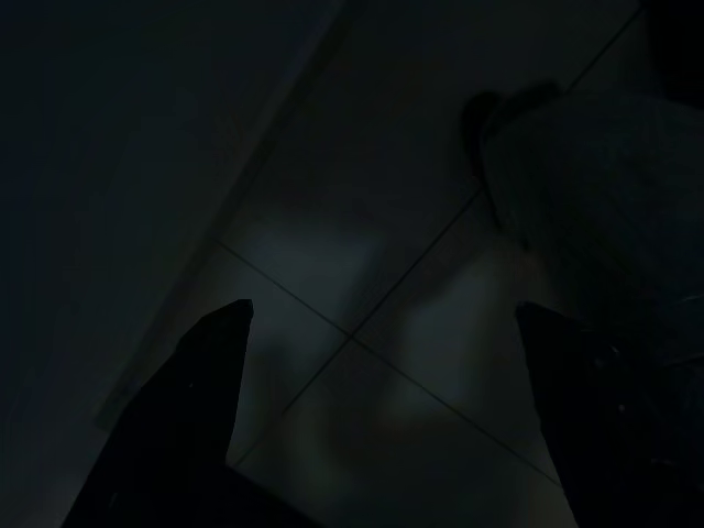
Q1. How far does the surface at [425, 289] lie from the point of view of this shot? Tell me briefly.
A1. Depth: 622 mm.

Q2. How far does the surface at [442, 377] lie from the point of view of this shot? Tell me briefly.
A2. Depth: 666 mm.

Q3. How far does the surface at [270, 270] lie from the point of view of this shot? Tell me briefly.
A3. Depth: 643 mm.

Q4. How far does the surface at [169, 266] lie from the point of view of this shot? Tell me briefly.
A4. Depth: 566 mm.

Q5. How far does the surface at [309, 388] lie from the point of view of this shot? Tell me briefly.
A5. Depth: 714 mm.

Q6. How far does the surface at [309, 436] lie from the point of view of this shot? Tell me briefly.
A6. Depth: 757 mm.

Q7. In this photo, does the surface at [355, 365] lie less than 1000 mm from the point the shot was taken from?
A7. Yes.

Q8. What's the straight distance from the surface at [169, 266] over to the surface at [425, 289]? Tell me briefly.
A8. Straight line: 344 mm.

